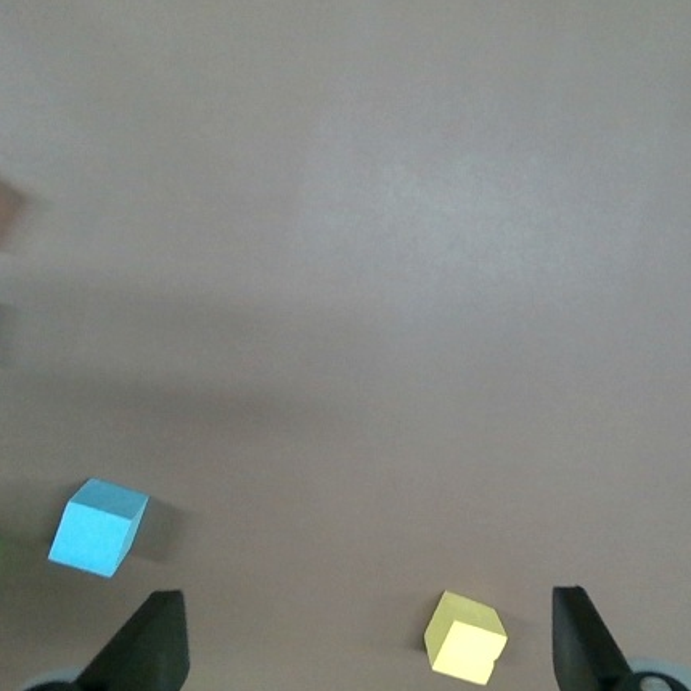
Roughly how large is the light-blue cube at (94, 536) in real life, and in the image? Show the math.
Real span ≈ 8.4 cm
Opposite edges: (83, 570), (113, 483)
Apparent span = sqrt((113 - 83)^2 + (570 - 483)^2) = 92 px
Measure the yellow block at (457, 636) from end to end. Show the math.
Real span ≈ 8.3 cm
Opposite edges: (427, 626), (500, 652)
Apparent span = sqrt((500 - 427)^2 + (652 - 626)^2) = 77 px
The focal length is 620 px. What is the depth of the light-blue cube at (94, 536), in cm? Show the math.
Distance from the camera = focal length * real span / apparent span = 620 * 8.4 / 92 = 56.6 cm
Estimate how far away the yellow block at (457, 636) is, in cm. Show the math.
Distance from the camera = focal length * real span / apparent span = 620 * 8.3 / 77 = 66.8 cm
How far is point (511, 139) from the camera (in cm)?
60.2
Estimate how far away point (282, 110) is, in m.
0.574
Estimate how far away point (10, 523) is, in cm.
61.7
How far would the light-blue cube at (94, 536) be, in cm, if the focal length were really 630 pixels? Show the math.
Distance from the camera = focal length * real span / apparent span = 630 * 8.4 / 92 = 57.5 cm
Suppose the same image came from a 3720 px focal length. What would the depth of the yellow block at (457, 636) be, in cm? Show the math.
Distance from the camera = focal length * real span / apparent span = 3720 * 8.3 / 77 = 401.0 cm
